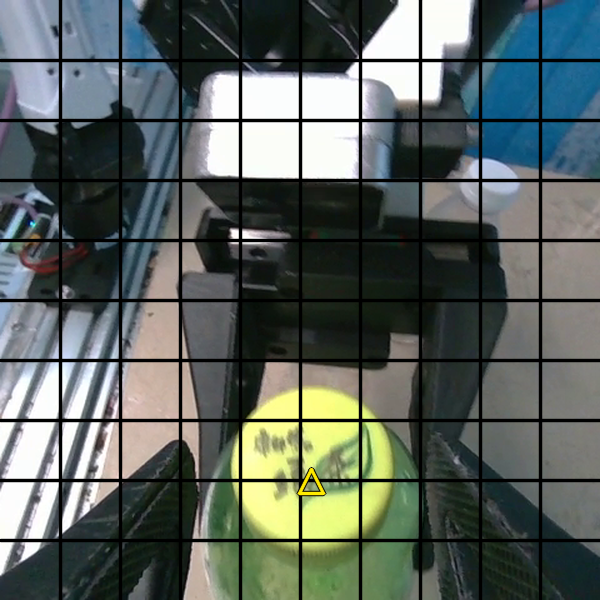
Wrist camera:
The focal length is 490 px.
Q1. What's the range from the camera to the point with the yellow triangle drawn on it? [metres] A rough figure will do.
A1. 0.08 m

